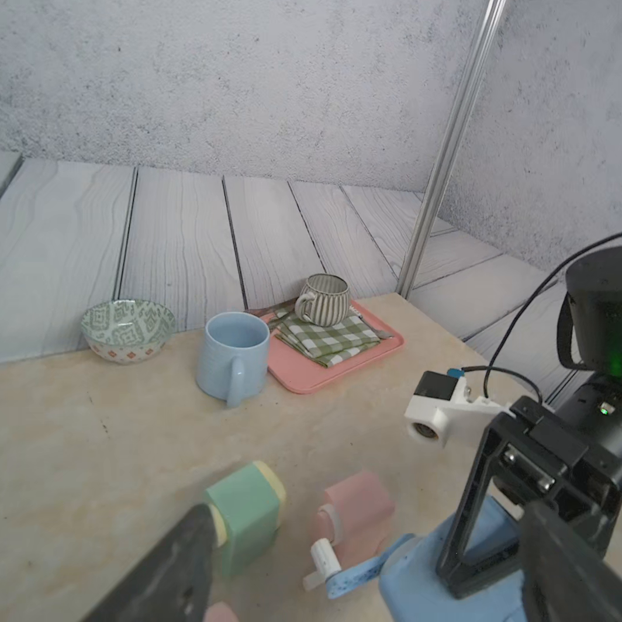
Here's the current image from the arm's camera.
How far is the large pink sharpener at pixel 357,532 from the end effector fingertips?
Approx. 32.0 cm.
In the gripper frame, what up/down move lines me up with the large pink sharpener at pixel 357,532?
Down 26.9 cm.
